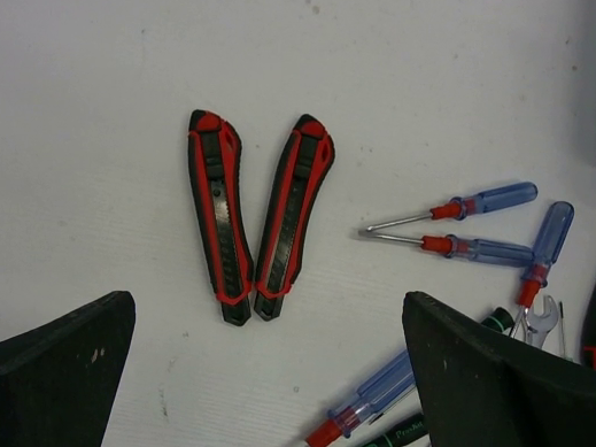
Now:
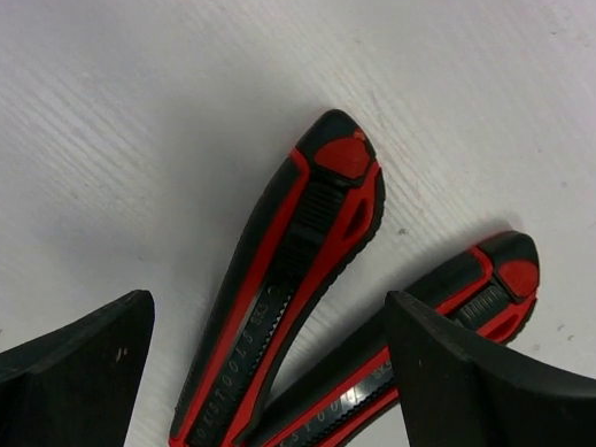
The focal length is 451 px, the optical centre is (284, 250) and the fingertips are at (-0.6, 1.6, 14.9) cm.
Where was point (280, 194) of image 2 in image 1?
[192, 149]
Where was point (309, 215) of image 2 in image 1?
[208, 148]
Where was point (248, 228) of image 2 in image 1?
[189, 171]
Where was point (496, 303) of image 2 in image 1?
[312, 144]
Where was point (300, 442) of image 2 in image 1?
[281, 262]
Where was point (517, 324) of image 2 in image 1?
[329, 148]
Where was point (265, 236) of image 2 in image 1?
[197, 166]
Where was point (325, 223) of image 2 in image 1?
[217, 148]
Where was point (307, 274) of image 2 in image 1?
[224, 170]
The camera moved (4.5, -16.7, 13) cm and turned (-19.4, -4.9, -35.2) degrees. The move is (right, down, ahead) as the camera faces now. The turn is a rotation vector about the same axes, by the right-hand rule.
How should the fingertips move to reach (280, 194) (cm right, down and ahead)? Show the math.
In image 1: (192, 149)
Lens distortion: small
Without the rotation = (192, 149) rotated by (19.4, 4.9, 35.2) degrees = (355, -51)
Disparity in y = -51 − 194 = -245 px
Pixels from centre = -51 − 250 = -301 px
Depth = (focal length × move down − pixels from centre × move ahead) / disparity = (451 × (-16.7) − (-301) × 13) / (-245) = (-7531.7 − (-3913)) / (-245) = -3618.7 / (-245) = 14.8 cm
Right of the camera = (x − centre x) × depth / focal length = (280 − 284) × 14.8 / 451 = -0.1 cm
Down from the camera = (y − centre y) × depth / focal length = (194 − 250) × 14.8 / 451 = -1.8 cm
From the fingertips = (right, down, depth) − fingertips = (-0.1, -1.8, 14.8) − (-0.6, 1.6, 14.9) = (0.5, -3.4, -0.1) cm
Is that point where the fingertips would close? no
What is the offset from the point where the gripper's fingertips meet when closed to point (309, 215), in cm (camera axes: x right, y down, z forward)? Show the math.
In image 1: (208, 148)
Lens distortion: small
Without the rotation = (208, 148) rotated by (19.4, 4.9, 35.2) degrees = (371, -41)
Disparity in y = -41 − 215 = -256 px
Pixels from centre = -41 − 250 = -291 px
Depth = (focal length × move down − pixels from centre × move ahead) / disparity = (451 × (-16.7) − (-291) × 13) / (-256) = (-7531.7 − (-3783)) / (-256) = -3748.7 / (-256) = 14.6 cm
Right of the camera = (x − centre x) × depth / focal length = (309 − 284) × 14.6 / 451 = 0.8 cm
Down from the camera = (y − centre y) × depth / focal length = (215 − 250) × 14.6 / 451 = -1.1 cm
From the fingertips = (right, down, depth) − fingertips = (0.8, -1.1, 14.6) − (-0.6, 1.6, 14.9) = (1.4, -2.7, -0.3) cm
Is that point where the fingertips would close? no
